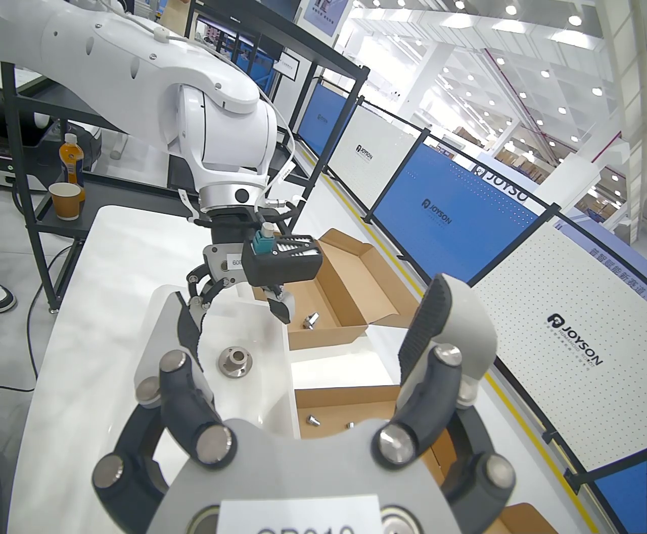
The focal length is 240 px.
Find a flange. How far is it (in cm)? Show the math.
Position in the image: (234, 361)
Opposite edges: (221, 354), (249, 370)
Apparent size = √((249 − 221)² + (370 − 354)²) = 32 px
Actual size ≈ 5.3 cm
Depth = focal length × actual size ÷ apparent size = 240 × 5.3 ÷ 32 = 39.8 cm
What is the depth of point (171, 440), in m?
0.287
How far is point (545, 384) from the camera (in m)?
1.474
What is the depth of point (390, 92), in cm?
446.4
